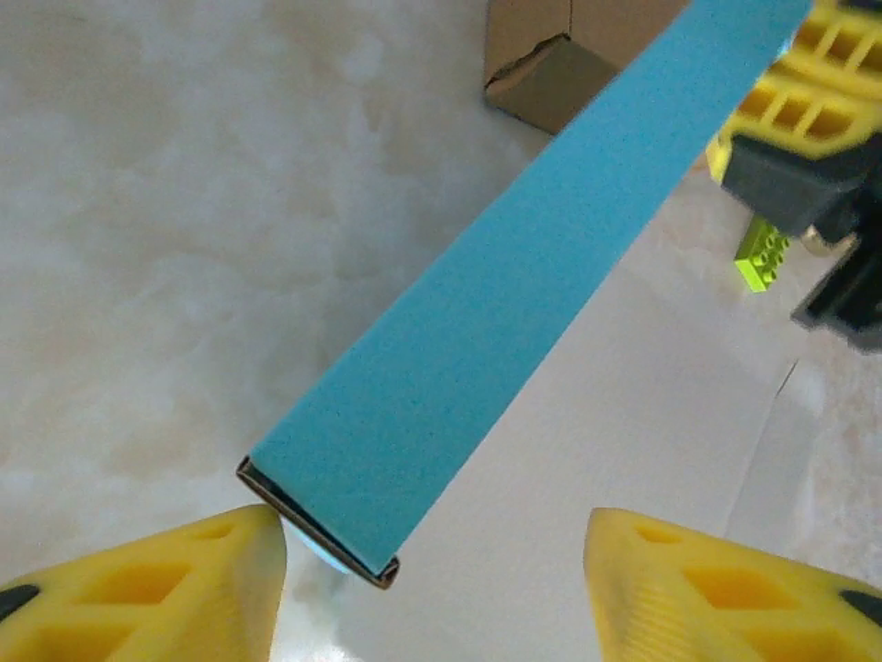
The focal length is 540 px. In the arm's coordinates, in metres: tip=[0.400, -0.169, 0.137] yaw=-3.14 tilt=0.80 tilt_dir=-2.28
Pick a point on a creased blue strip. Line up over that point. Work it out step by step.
Creased blue strip: at (368, 448)
Going straight down, the gripper lands at: (247, 465)
Error right in the image ≈ -0.015 m, ignoring height (the point only appears right of the landing spot because of the viewpoint)
Error up in the image ≈ 0.015 m
Image right, in the arm's axes = (cos(yaw), sin(yaw)) = (cos(-3.14), sin(-3.14)) = (-1.000, -0.002)
Image up, in the arm's axes = (-sin(yaw), cos(yaw)) = (0.002, -1.000)
Move = error right * image right + error up * image up = -0.015 * (-1.000, -0.002) + 0.015 * (0.002, -1.000) = (0.015, -0.015) m
Goal = tip + move = (0.400, -0.169) + (0.015, -0.015) = (0.415, -0.184) m
Length of the move = sqrt(0.015^2 + (-0.015)^2) = 0.021 m
Lined up to begin with (within 0.02 m)? 0.021 >= 0.02, so no
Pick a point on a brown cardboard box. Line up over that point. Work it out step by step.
Brown cardboard box: at (556, 51)
Going straight down, the gripper lands at: (247, 465)
Error right in the image ≈ 0.101 m
Error up in the image ≈ 0.165 m
Image right, in the arm's axes = (cos(yaw), sin(yaw)) = (cos(-3.14), sin(-3.14)) = (-1.000, -0.002)
Image up, in the arm's axes = (-sin(yaw), cos(yaw)) = (0.002, -1.000)
Move = error right * image right + error up * image up = 0.101 * (-1.000, -0.002) + 0.165 * (0.002, -1.000) = (-0.101, -0.165) m
Goal = tip + move = (0.400, -0.169) + (-0.101, -0.165) = (0.299, -0.334) m
Length of the move = sqrt((-0.101)^2 + (-0.165)^2) = 0.193 m
Lined up to begin with (within 0.02 m)? 0.193 >= 0.02, so no
